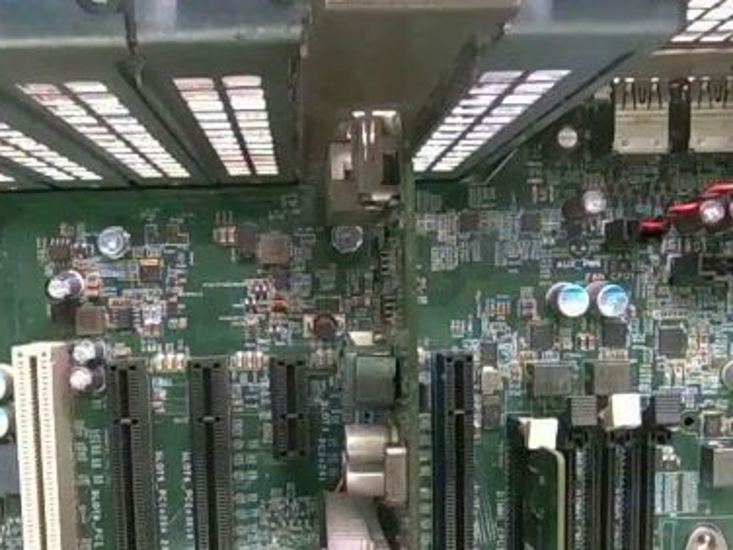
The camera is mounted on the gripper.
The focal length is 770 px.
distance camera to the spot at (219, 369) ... 19.0 centimeters
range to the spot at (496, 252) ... 20.0 centimeters
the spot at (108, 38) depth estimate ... 8.7 centimeters
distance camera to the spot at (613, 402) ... 18.4 centimeters
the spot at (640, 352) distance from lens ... 20.2 centimeters
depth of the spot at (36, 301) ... 19.0 centimeters
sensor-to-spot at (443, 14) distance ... 8.6 centimeters
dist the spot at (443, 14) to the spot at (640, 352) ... 14.0 centimeters
